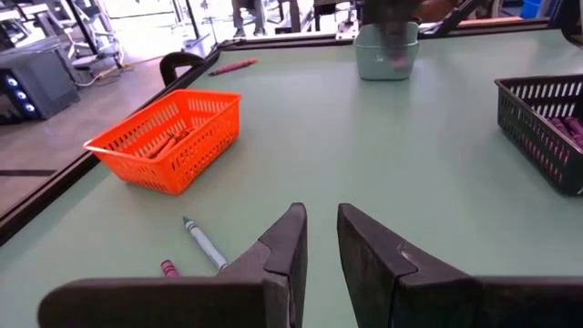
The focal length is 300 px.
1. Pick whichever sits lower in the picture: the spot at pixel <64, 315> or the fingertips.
the spot at pixel <64, 315>
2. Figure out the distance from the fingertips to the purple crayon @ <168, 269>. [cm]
20.1 centimetres
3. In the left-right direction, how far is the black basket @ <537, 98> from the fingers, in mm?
right 274 millimetres
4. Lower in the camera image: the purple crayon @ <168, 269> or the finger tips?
the purple crayon @ <168, 269>
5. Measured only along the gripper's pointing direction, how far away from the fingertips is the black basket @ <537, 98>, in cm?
25.3 centimetres
